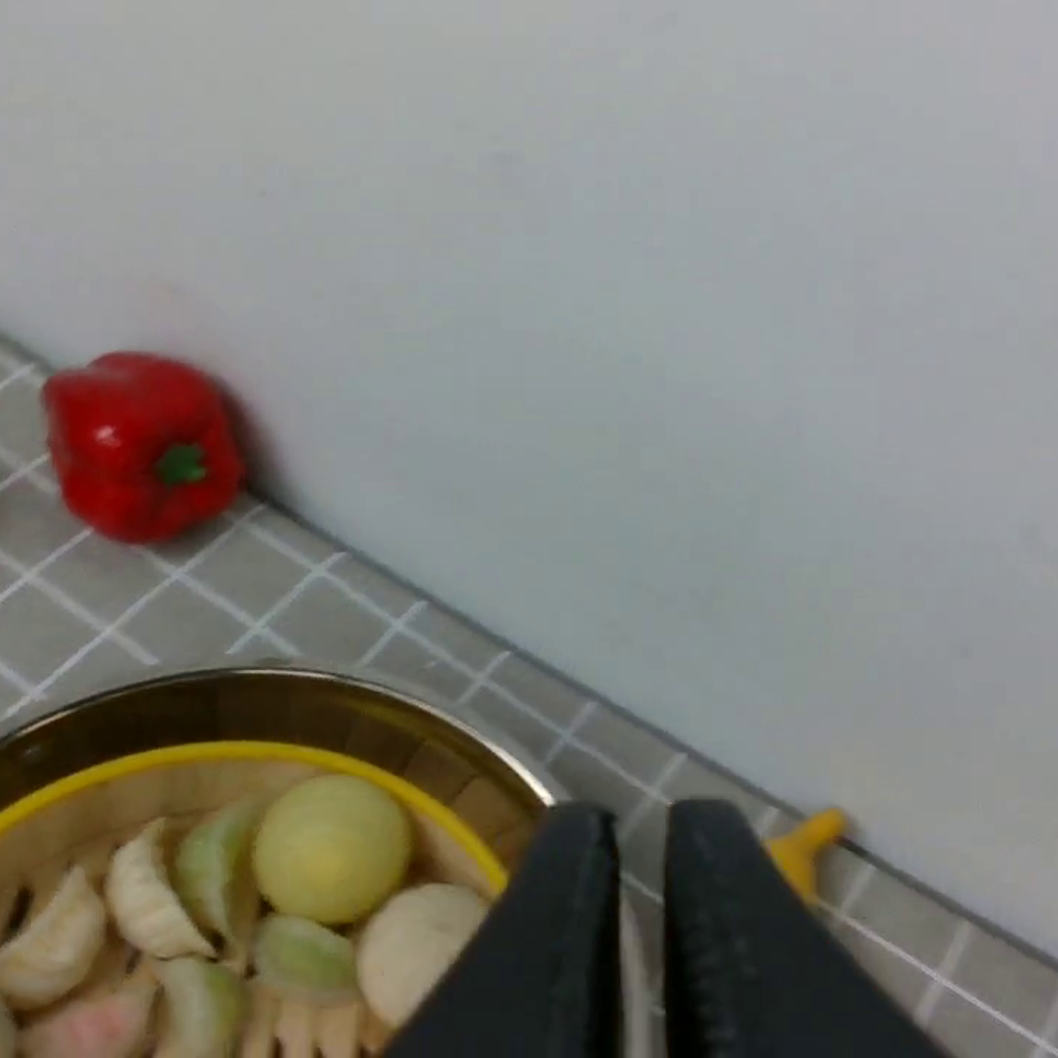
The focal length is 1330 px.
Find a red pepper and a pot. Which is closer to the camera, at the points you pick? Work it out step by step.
Red pepper: pixel (143, 453), depth ≈ 56.0 cm
Pot: pixel (274, 703), depth ≈ 49.8 cm
Depths: 49.8 < 56.0
Closer: pot
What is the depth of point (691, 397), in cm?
45.7
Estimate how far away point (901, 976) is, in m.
0.561
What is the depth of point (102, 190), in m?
0.531
